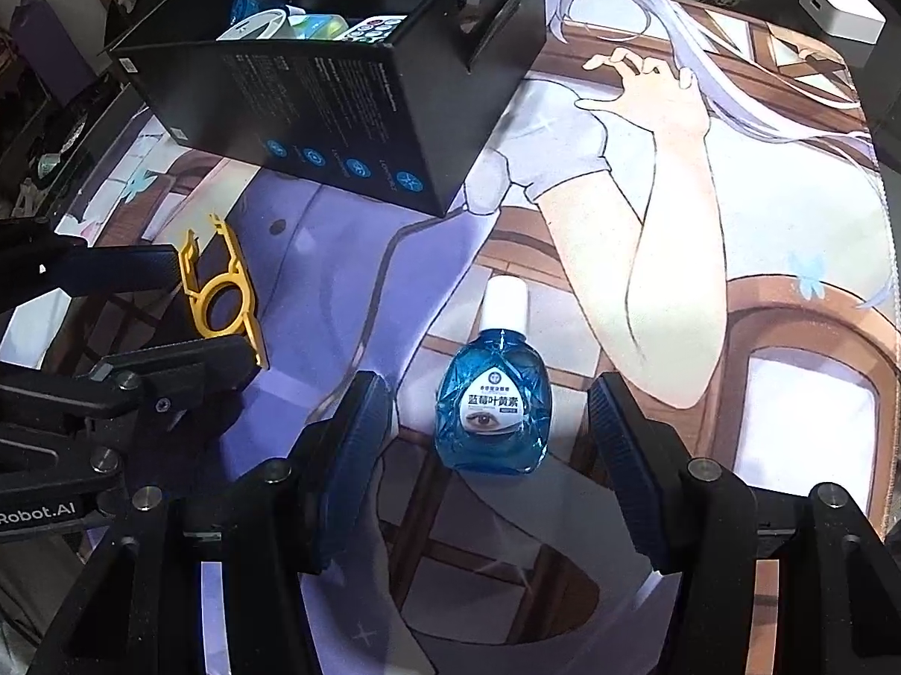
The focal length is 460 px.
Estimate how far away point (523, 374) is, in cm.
11.6
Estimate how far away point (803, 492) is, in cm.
10.2
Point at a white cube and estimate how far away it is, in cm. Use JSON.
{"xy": [838, 7], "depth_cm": 19.3}
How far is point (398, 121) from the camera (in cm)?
12.1
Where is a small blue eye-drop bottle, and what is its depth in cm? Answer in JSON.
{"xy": [494, 393], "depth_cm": 11.2}
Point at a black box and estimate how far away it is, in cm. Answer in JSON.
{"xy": [394, 121], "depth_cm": 12.1}
